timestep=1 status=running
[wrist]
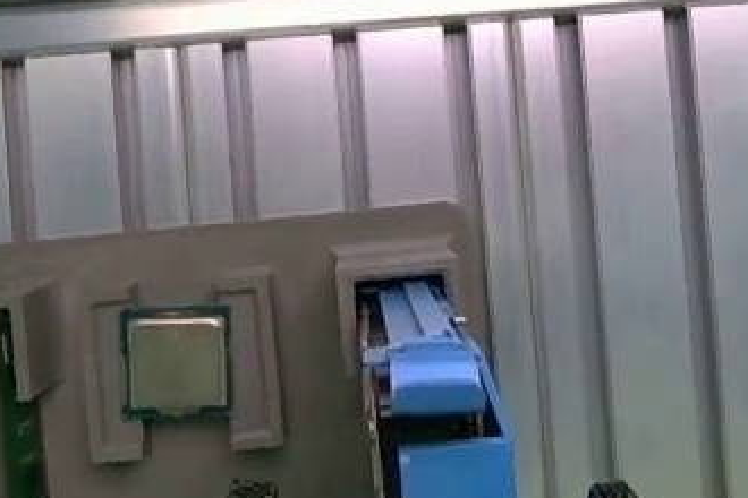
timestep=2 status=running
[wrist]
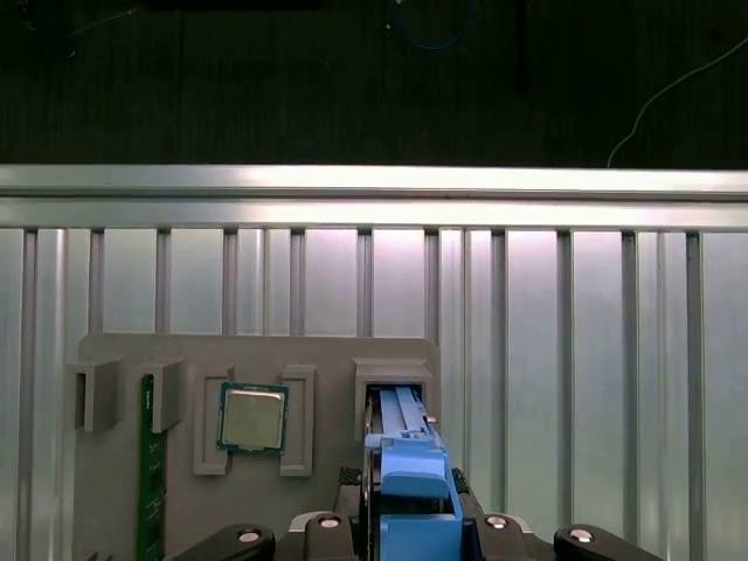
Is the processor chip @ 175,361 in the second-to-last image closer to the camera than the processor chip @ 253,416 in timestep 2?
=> No.
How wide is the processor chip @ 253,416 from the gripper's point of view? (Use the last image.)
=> Around 0.036 m.
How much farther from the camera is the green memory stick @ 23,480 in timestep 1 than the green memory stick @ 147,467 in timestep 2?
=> 0.047 m.
